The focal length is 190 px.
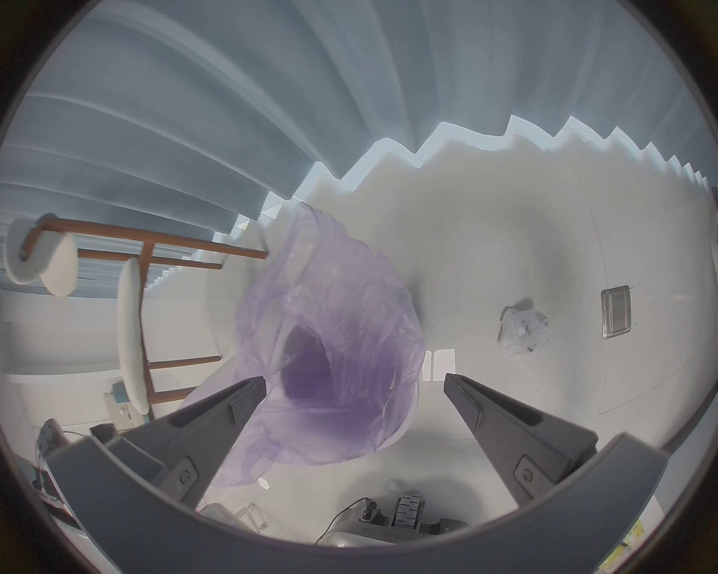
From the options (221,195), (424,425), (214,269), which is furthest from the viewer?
(214,269)

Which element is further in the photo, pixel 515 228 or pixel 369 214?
pixel 369 214

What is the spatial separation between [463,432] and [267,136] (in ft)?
2.88

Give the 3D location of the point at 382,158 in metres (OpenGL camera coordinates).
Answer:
(0.067, 0.362, -0.481)

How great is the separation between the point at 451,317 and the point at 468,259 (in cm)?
13.6

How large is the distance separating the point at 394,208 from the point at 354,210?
0.371 ft

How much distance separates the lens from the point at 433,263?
42.9 cm

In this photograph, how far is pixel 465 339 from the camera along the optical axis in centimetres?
39.4

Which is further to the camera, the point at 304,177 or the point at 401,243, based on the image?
the point at 304,177

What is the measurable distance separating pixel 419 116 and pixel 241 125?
38.8cm

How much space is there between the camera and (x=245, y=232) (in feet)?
2.35

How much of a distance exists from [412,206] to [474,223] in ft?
0.51

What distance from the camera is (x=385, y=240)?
0.48m

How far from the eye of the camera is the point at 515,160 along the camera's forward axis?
338mm

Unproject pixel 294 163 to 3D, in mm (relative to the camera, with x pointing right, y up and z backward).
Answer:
(-184, 358, -488)

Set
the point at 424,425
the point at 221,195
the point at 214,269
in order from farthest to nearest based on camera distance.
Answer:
the point at 214,269, the point at 221,195, the point at 424,425

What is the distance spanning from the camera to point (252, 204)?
0.59 meters

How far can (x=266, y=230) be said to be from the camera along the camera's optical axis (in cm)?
66.0

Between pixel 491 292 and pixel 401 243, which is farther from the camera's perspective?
pixel 401 243

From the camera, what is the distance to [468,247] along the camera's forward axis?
39.6cm

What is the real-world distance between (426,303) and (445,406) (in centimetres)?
26.1

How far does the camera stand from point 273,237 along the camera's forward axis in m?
0.64

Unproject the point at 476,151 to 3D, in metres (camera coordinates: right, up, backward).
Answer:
(0.297, 0.344, -0.378)
